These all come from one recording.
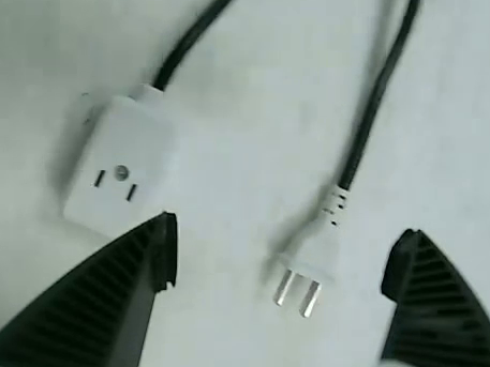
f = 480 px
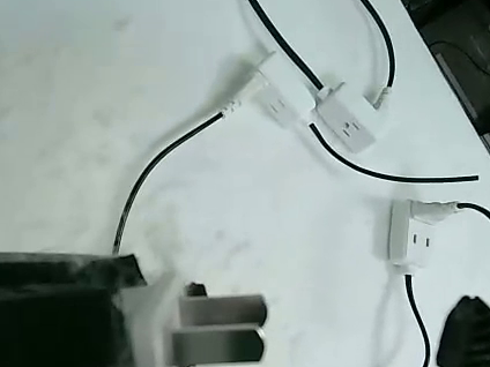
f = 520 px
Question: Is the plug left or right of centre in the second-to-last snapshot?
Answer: left

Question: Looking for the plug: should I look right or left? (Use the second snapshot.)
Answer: right

